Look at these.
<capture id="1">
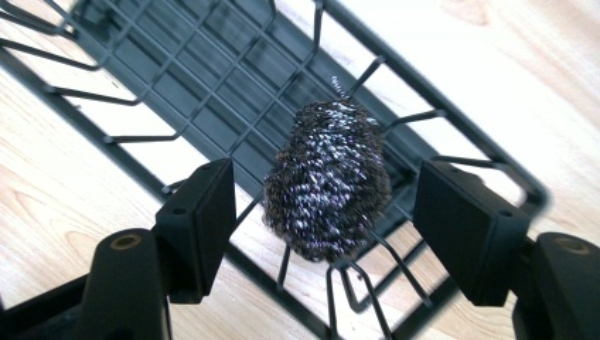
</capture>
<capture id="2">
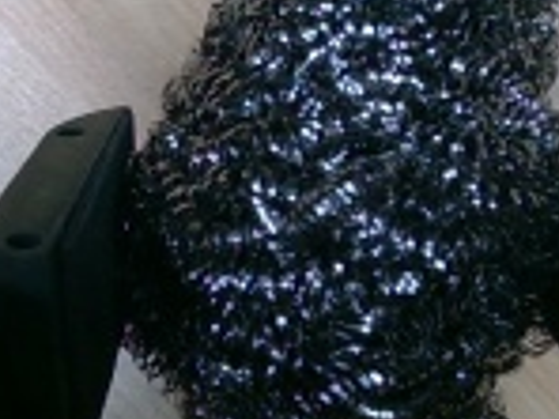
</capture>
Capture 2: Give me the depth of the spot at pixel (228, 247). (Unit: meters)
0.080 metres.
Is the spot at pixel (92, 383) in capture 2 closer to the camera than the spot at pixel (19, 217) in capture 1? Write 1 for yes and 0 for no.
1
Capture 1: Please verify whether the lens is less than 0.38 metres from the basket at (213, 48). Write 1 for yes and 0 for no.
1
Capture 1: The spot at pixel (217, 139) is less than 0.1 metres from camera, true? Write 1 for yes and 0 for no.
0
